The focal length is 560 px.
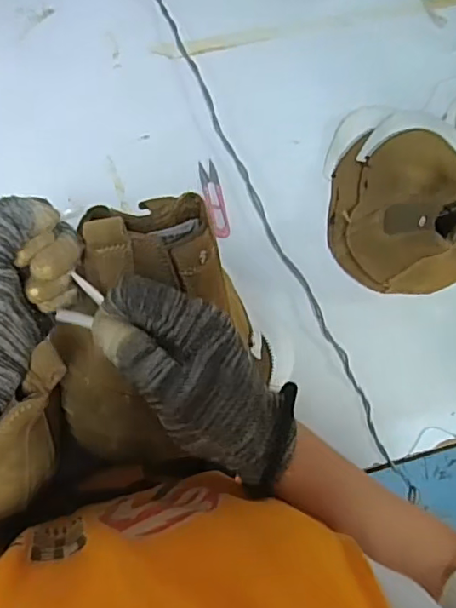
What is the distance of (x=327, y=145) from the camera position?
76.0 centimetres

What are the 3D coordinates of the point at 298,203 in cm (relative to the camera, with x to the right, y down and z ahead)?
(8.8, -12.6, 73.0)

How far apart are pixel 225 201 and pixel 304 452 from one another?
446 mm

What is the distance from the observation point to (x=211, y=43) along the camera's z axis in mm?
761

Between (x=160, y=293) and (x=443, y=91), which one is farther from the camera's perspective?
(x=443, y=91)

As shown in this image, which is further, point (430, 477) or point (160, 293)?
point (430, 477)

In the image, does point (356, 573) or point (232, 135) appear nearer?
point (356, 573)

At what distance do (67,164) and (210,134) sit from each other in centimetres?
18.9

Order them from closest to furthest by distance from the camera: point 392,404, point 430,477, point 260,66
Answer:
point 392,404 < point 260,66 < point 430,477

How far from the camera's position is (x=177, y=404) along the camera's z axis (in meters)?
0.277

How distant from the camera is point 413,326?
730 mm

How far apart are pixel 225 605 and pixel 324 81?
2.333 ft

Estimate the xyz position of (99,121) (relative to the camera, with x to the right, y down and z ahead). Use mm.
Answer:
(-170, -237, 739)

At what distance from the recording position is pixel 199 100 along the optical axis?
2.440 ft

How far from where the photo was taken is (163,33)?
29.90 inches

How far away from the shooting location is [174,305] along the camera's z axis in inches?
11.63

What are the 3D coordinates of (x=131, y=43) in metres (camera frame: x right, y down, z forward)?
(-0.129, -0.342, 0.759)

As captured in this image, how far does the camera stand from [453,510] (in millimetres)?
1574

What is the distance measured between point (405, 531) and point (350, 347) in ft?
1.236

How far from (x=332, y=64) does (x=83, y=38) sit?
0.335m

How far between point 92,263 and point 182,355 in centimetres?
10.1

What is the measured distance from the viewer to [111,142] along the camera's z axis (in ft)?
2.393

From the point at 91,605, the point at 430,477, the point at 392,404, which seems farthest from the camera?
the point at 430,477
